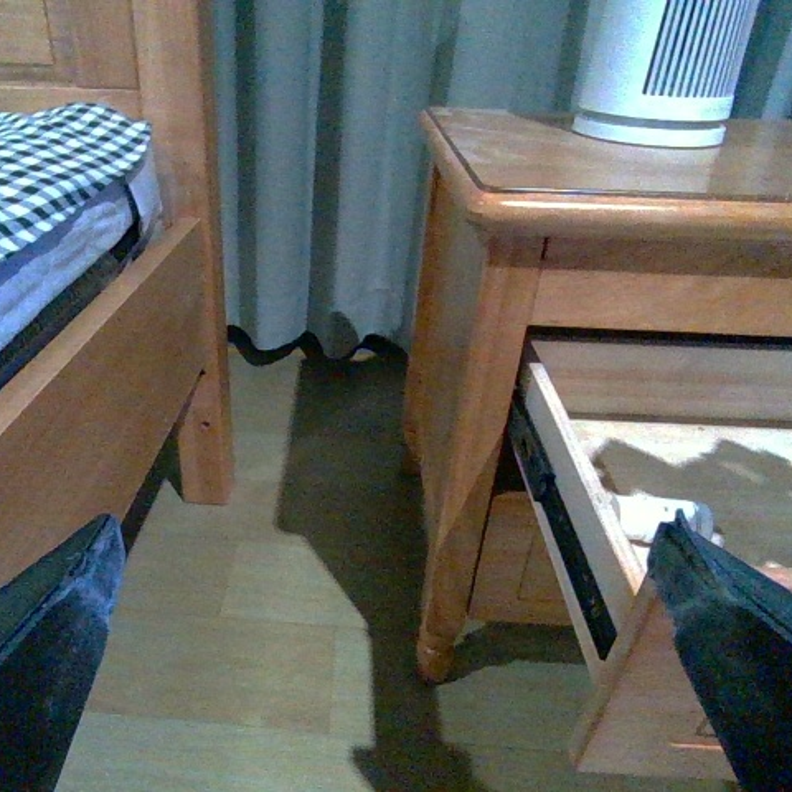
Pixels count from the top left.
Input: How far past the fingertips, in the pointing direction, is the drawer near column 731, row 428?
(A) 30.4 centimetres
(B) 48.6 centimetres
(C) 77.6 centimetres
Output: A
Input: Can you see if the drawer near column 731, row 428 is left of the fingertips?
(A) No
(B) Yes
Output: A
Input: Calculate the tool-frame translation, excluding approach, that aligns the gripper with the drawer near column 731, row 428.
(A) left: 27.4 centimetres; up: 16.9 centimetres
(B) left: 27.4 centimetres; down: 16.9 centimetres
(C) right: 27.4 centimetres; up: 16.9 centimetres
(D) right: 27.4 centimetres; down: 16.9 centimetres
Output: D
